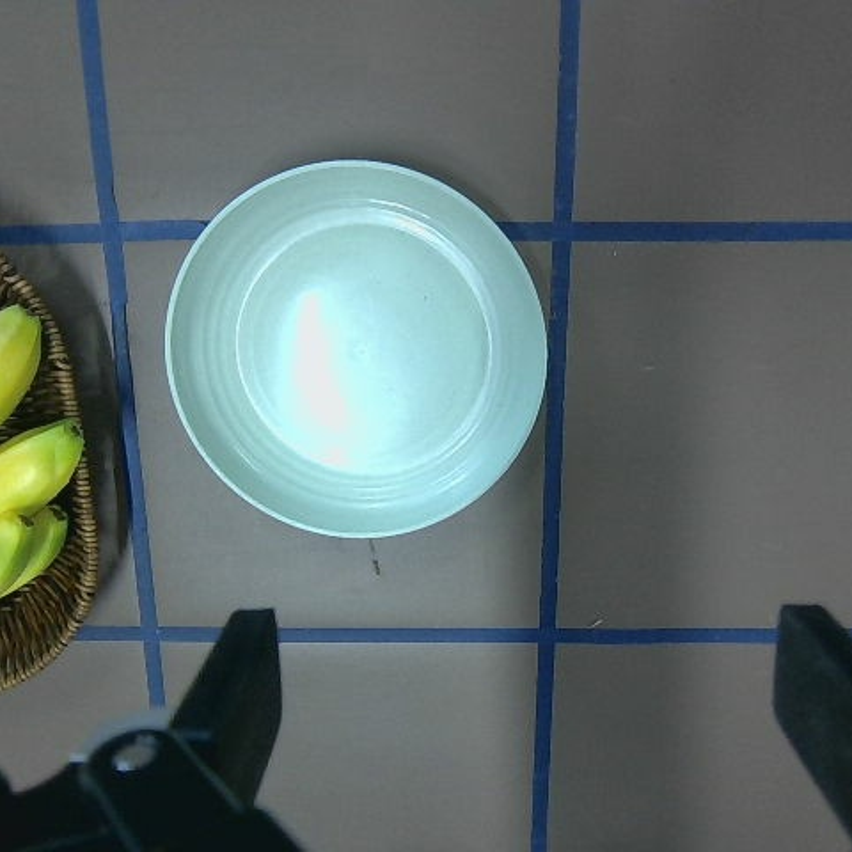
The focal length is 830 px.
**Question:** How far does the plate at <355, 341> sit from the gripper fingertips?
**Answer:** 30.9cm.

